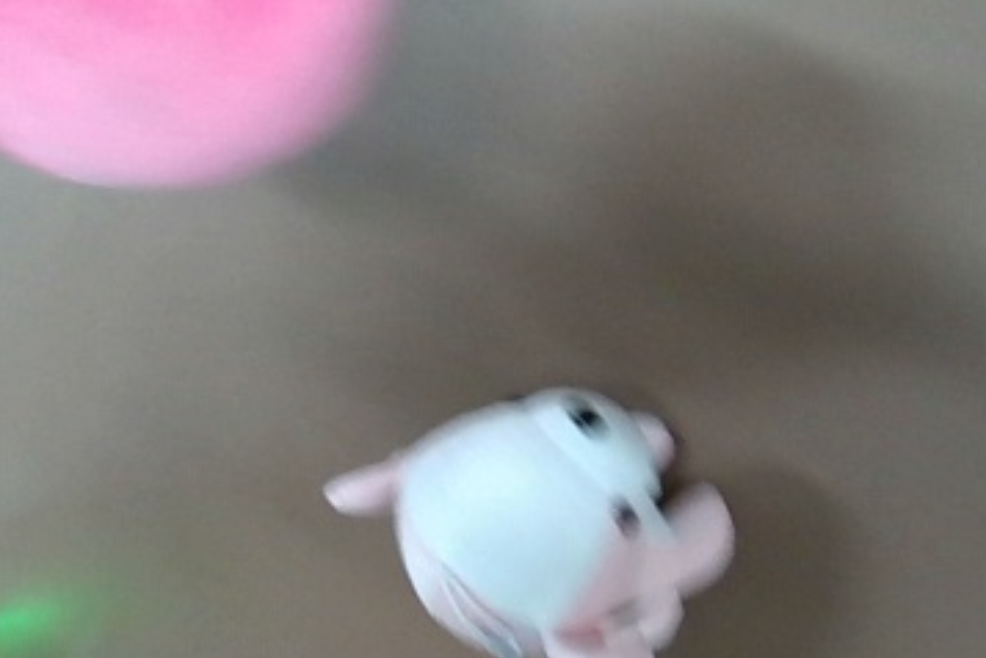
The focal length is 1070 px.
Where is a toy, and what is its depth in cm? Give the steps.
Position in the image: (542, 540)
Endpoints: (463, 640), (600, 397)
Apparent size = √((600 − 463)² + (640 − 397)²) = 279 px
True size ≈ 11.3 cm
Distance = focal length × true size / apparent size = 1070 × 11.3 / 279 = 43.3 cm
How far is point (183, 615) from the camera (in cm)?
76.9
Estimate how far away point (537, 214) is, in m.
0.567
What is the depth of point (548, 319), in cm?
57.1
